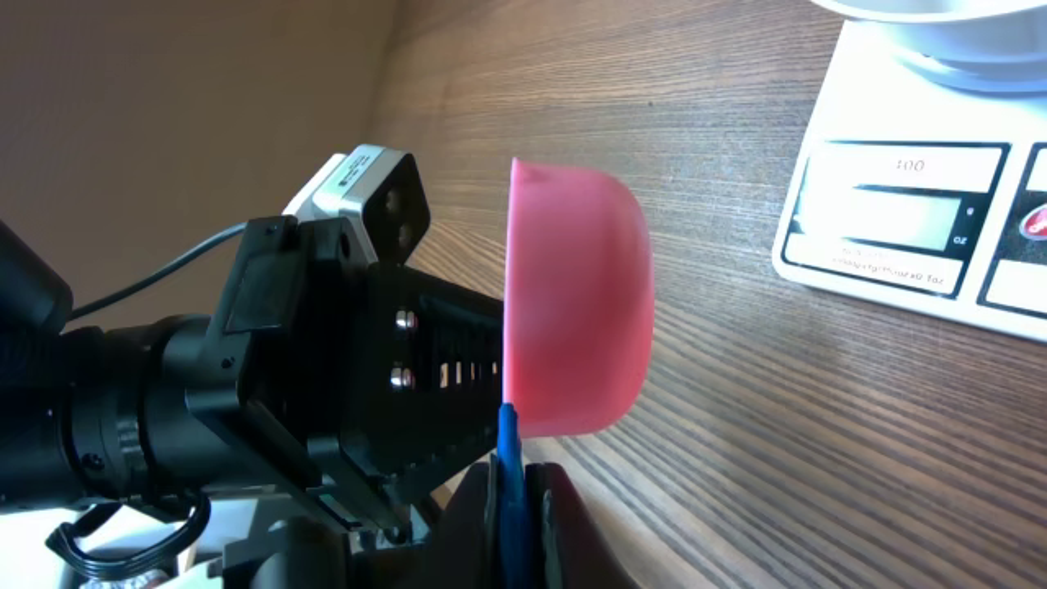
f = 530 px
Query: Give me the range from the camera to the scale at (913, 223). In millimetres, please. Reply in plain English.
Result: The range from the camera to the scale at (913, 223) is 200 mm.
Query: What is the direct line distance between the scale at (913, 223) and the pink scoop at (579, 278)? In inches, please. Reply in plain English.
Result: Measured point to point, the scale at (913, 223) and the pink scoop at (579, 278) are 6.4 in apart.
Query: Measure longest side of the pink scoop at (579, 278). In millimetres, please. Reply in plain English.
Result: At full length, the pink scoop at (579, 278) measures close to 64 mm.
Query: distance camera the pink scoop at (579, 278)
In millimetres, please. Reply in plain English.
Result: The camera sees the pink scoop at (579, 278) at a depth of 115 mm.
